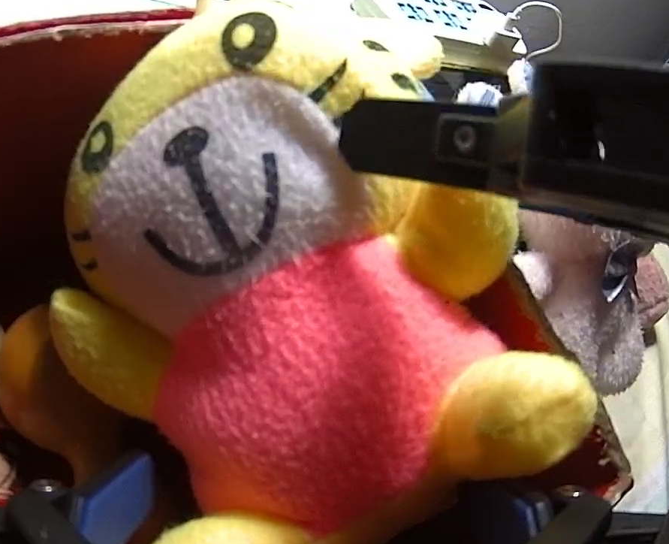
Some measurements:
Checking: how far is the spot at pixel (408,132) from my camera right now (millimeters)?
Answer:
around 112 millimeters
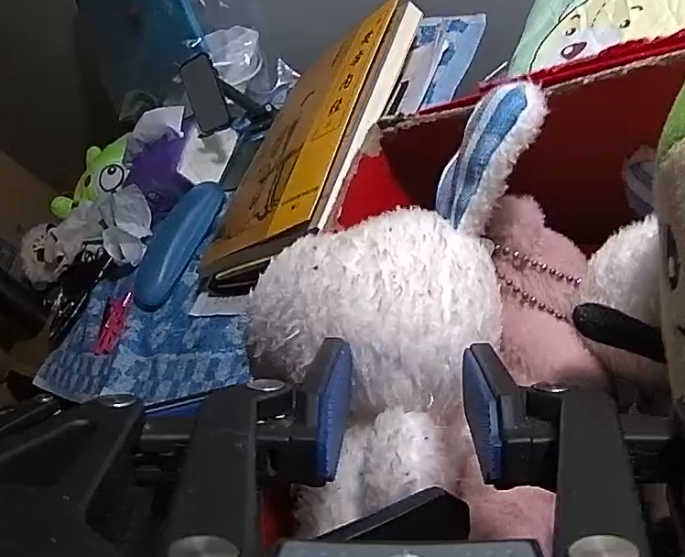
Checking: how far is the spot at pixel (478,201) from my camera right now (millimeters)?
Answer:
around 189 millimeters
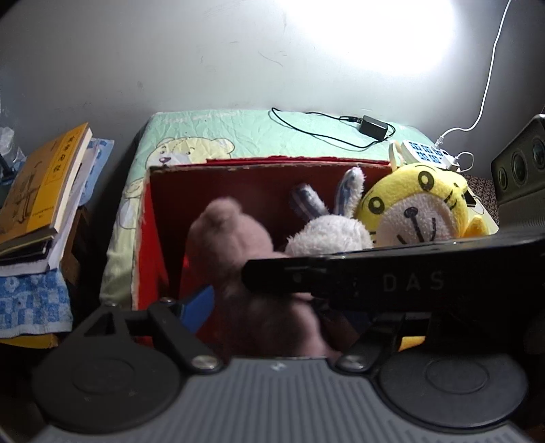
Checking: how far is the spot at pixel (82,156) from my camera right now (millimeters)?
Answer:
around 329 millimeters
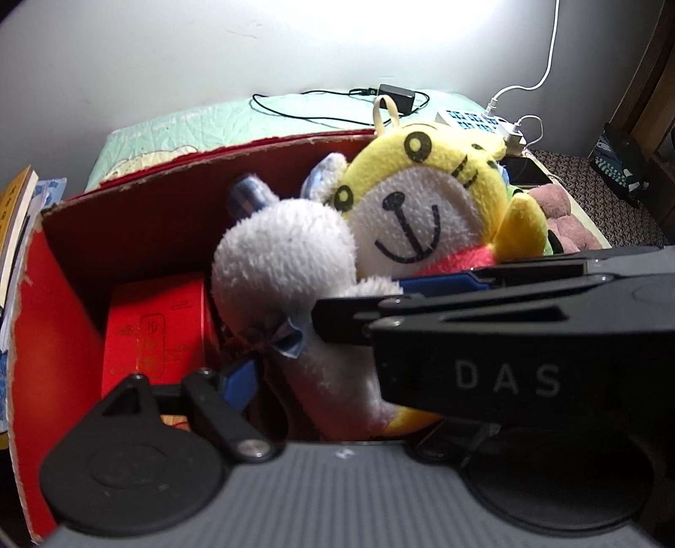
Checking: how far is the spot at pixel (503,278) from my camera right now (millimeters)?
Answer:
around 125 millimeters
